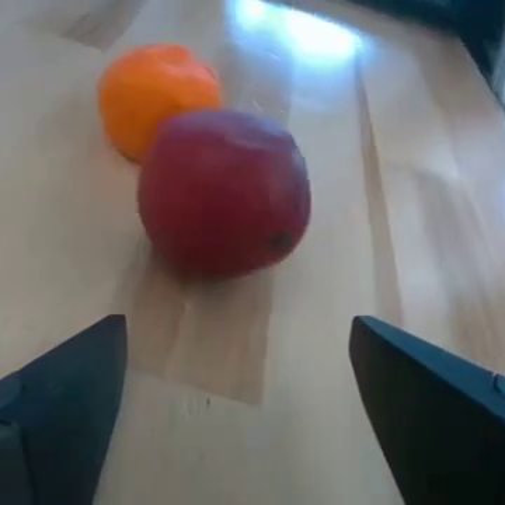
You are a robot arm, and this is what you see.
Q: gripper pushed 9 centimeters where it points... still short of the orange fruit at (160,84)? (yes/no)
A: no
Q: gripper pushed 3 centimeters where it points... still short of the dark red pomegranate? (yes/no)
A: no
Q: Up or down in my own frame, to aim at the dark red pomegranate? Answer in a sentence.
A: Move the hand up.
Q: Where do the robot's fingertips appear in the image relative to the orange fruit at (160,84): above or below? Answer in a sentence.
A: In the image, the robot's fingertips are below the orange fruit at (160,84).
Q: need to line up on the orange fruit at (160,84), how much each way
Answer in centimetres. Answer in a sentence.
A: Translate 2.5 centimeters to the left and 5.8 centimeters up.
